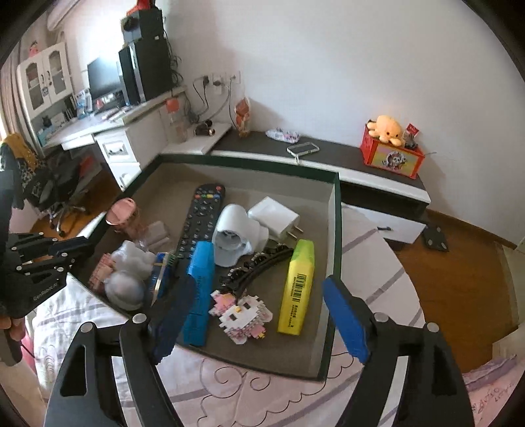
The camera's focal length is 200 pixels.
A robot ignoring depth compares the image sizes of the white charger and the pink block kitty. Would it overestimate or underestimate the true size of the pink block kitty relative to the white charger?
[1] overestimate [2] underestimate
1
If a photographer sorted just the pink block kitty and the black remote into near and far layers, would the black remote go in the background or the foreground?
[1] the foreground [2] the background
2
